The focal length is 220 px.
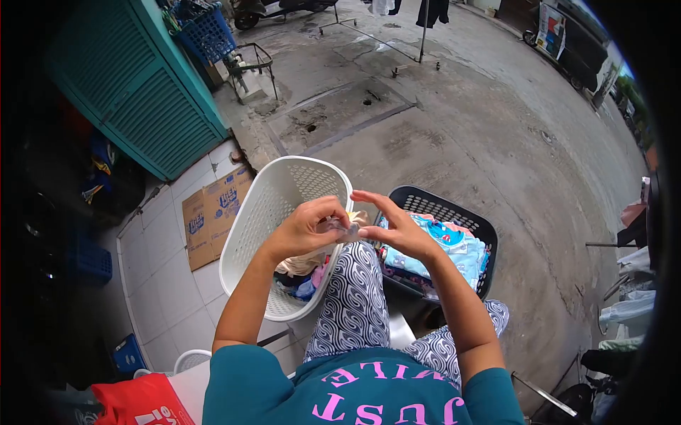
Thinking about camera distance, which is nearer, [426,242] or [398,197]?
[426,242]

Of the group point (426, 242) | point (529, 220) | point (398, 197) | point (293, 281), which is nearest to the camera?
point (426, 242)

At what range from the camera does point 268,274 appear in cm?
30.0

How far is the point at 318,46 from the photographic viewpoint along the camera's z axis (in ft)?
6.112

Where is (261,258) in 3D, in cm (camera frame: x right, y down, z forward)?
(-9.8, 5.2, 29.2)

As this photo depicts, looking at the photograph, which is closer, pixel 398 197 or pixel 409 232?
pixel 409 232

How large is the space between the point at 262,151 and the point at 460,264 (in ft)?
3.680

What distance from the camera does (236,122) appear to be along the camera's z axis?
127.0cm

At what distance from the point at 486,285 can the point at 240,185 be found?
128.5 cm

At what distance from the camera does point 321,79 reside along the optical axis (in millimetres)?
1566

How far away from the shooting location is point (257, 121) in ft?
4.454

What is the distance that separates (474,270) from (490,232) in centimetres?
16.4

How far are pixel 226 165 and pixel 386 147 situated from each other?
102.1 cm

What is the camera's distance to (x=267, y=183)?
26.08 inches

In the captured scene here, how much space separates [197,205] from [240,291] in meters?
1.170

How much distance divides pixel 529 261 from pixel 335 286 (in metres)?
1.229

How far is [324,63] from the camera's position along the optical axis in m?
1.665

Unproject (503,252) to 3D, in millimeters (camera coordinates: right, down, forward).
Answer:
(953, 174, 928)

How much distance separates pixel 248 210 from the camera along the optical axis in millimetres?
627

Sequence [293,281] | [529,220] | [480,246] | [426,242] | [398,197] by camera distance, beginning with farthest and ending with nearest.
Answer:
[529,220] > [293,281] > [398,197] > [480,246] > [426,242]

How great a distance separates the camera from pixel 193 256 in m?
1.070

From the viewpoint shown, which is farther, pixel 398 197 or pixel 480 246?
pixel 398 197

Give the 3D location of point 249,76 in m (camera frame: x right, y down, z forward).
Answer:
(-0.670, -1.185, 1.400)
